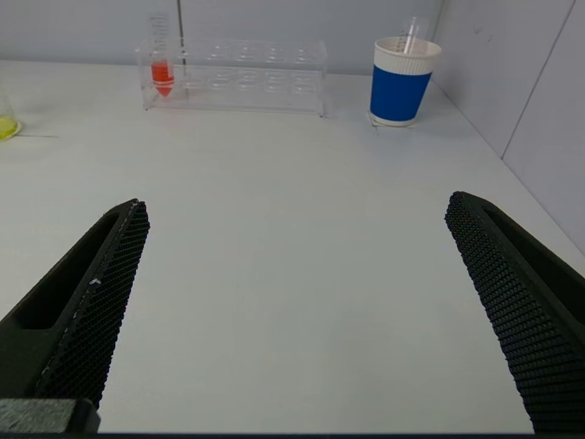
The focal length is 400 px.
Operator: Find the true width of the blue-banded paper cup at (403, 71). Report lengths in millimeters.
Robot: 64 mm
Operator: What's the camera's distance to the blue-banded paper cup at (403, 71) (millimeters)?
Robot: 453 mm
